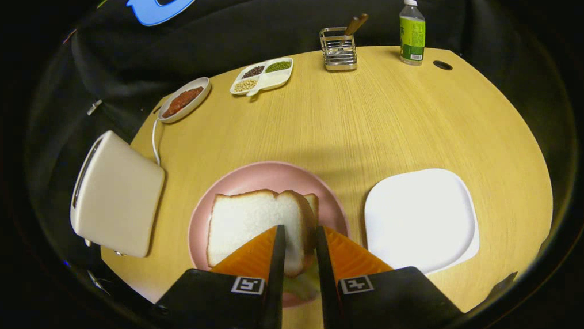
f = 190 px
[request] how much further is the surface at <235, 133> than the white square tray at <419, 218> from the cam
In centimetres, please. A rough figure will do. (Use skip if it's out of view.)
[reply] 17
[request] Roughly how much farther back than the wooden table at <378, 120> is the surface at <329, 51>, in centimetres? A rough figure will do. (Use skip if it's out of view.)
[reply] 8
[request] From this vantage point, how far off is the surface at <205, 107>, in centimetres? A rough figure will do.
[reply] 45
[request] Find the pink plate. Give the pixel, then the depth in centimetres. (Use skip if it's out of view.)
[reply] <263, 175>, 26 centimetres
